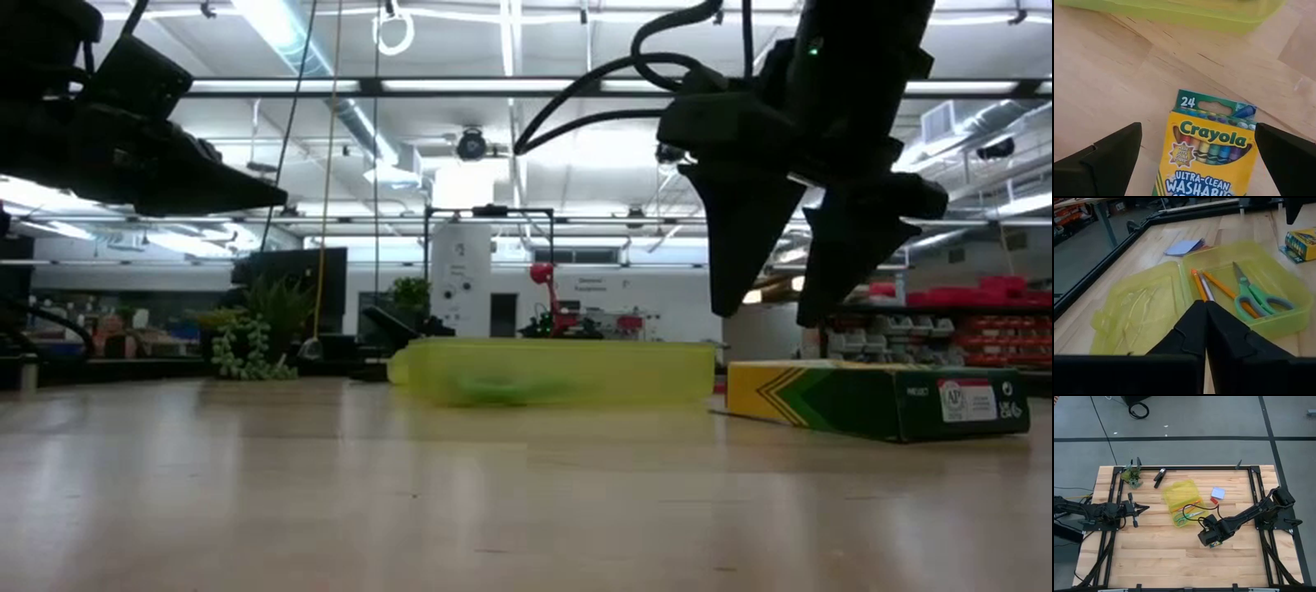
In this picture, how far from the camera is the yellow case seen at (1285, 281)?
A) 56.7 centimetres B) 32.6 centimetres
B)
gripper to the yellow case seen at (1285, 281): go left or go right?
A) left B) right
B)
